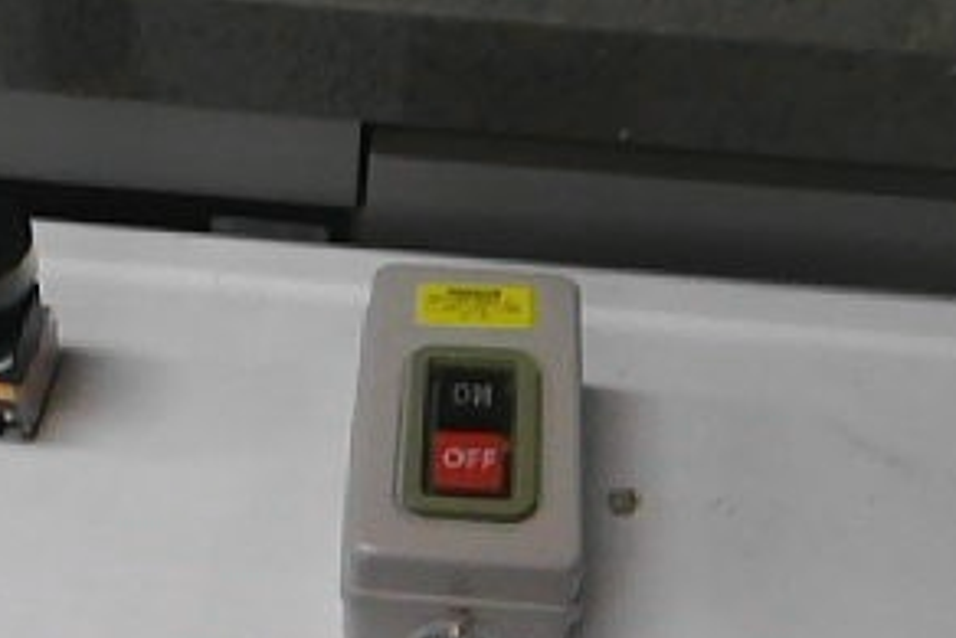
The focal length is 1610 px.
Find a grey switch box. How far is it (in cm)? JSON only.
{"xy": [463, 492], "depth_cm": 38.9}
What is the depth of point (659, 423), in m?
0.47
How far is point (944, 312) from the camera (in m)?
0.50
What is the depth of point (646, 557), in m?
0.44
